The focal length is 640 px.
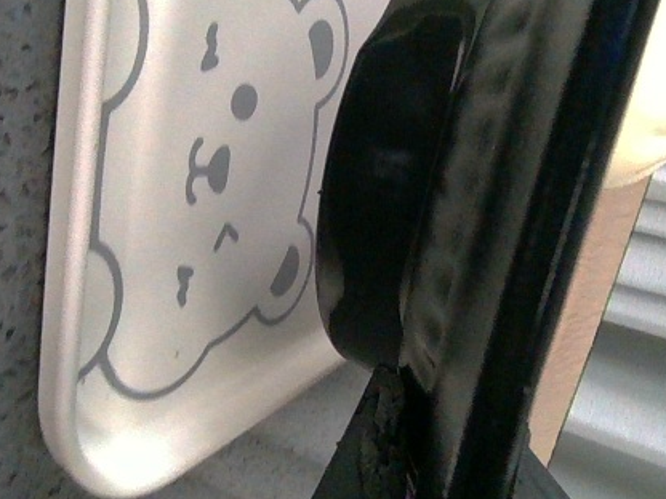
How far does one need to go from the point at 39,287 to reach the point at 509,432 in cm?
9.1

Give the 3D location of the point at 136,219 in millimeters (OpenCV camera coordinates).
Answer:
(-40, -6, 131)

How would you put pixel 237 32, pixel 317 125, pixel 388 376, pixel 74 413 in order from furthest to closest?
pixel 317 125 > pixel 237 32 > pixel 74 413 > pixel 388 376

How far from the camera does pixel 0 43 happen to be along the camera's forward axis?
100 mm

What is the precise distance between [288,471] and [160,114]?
16.5 centimetres

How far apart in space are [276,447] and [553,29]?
0.200 meters

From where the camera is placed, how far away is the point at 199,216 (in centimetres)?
15.0

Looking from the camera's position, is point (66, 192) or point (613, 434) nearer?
point (66, 192)

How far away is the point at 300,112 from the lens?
0.180 metres

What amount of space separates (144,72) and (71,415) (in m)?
0.065

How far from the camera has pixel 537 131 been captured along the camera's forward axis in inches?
2.35

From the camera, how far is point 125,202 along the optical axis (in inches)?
4.99

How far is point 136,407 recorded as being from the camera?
14.7cm

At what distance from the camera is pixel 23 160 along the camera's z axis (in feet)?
0.357

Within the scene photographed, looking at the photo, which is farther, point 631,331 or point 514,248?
point 631,331

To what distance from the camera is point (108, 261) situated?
0.417ft

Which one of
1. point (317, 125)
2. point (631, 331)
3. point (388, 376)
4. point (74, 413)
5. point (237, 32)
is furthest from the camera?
point (631, 331)

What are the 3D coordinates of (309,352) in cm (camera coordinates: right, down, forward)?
(-0.8, 3.6, 22.2)

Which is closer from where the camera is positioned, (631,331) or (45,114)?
(45,114)

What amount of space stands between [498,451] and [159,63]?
9.8cm

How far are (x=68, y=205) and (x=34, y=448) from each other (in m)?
0.052

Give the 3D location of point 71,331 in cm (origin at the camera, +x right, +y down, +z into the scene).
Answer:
(-4.5, 1.4, 11.2)

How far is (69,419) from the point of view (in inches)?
4.57
